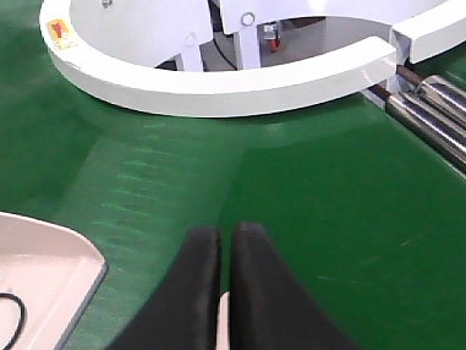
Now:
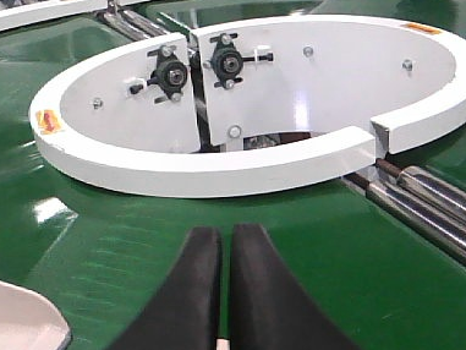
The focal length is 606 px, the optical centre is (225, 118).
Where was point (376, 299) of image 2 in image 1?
[394, 225]
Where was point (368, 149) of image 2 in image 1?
[388, 59]
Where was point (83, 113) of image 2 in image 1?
[94, 13]
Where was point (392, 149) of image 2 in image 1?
[413, 59]
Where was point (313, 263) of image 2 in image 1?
[334, 187]
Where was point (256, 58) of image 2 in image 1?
out of view
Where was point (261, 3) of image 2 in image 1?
out of view
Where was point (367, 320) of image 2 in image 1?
[386, 247]
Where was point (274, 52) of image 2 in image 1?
out of view
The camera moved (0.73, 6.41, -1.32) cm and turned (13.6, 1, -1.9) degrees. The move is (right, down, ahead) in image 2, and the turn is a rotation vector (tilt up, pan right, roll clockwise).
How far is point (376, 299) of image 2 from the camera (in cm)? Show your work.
Match in image 1: (394, 225)
Lens distortion: small
Without the rotation = (394, 225) rotated by (-13.6, -1, 1.9) degrees = (389, 388)
Disparity in y = 388 − 299 = 89 px
Pixels from centre = 388 − 118 = 270 px
Depth = (focal length × move down − pixels from centre × move ahead) ÷ disparity = (606 × 6.41 − 270 × (-1.32)) ÷ 89 = (3884.46 − (-356.4)) ÷ 89 = 4240.86 ÷ 89 = 47.7 cm
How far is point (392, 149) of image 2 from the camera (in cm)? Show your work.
Match in image 1: (413, 59)
Lens distortion: small
Without the rotation = (413, 59) rotated by (-13.6, -1, 1.9) degrees = (402, 210)
Disparity in y = 210 − 149 = 61 px
Pixels from centre = 210 − 118 = 92 px
Depth = (focal length × move down − pixels from centre × move ahead) ÷ disparity = (606 × 6.41 − 92 × (-1.32)) ÷ 61 = (3884.46 − (-121.44)) ÷ 61 = 4005.9 ÷ 61 = 65.7 cm
